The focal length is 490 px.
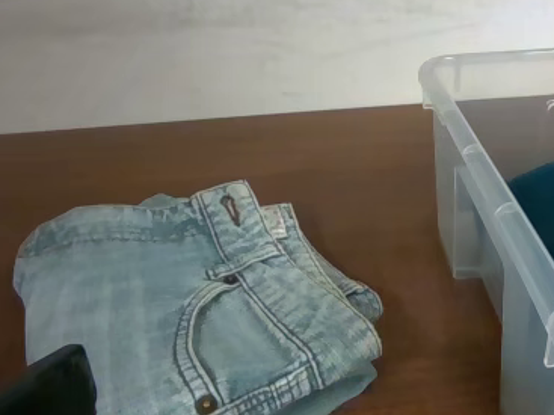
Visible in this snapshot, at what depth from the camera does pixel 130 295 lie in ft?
1.05

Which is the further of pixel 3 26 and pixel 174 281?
pixel 3 26

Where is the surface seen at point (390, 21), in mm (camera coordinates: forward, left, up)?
(551, -131, 216)

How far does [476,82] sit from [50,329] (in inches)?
12.42

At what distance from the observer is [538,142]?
1.156 feet

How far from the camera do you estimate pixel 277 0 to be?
0.55 meters

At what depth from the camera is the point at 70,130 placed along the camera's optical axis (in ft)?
2.14

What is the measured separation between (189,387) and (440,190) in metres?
0.23

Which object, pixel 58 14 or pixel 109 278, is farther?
pixel 58 14

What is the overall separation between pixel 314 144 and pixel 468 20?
233 millimetres

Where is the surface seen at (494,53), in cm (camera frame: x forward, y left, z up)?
(32.3, -15.1, 10.8)

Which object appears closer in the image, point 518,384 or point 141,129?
point 518,384

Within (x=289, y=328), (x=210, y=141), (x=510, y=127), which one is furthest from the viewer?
(x=210, y=141)

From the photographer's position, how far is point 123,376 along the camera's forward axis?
0.26m

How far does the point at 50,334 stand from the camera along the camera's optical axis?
29.8 centimetres

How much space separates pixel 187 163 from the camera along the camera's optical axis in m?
0.54

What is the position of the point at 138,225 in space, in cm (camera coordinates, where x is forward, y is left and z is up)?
(36.2, 9.7, -1.3)

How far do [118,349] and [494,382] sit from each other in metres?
0.21

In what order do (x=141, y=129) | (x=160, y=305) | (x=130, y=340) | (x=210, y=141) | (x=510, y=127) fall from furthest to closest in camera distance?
(x=141, y=129) → (x=210, y=141) → (x=510, y=127) → (x=160, y=305) → (x=130, y=340)

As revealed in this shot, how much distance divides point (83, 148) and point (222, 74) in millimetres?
185

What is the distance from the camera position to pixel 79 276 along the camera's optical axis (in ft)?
1.09

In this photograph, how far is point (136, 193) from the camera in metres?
0.50

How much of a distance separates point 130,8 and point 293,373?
481 mm
